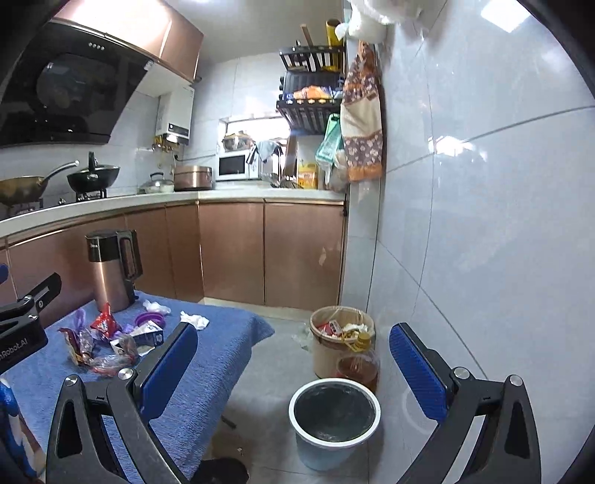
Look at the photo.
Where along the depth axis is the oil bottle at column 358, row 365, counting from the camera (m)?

About 0.744 metres from the camera.

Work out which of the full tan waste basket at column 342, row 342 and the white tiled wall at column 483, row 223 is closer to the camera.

The white tiled wall is closer.

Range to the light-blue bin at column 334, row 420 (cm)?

Its depth is about 60.5 centimetres.

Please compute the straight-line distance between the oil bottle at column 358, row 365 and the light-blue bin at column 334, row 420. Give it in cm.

Close to 22.3 centimetres.

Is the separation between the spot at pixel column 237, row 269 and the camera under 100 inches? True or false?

true

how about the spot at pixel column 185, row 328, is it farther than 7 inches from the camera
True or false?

false

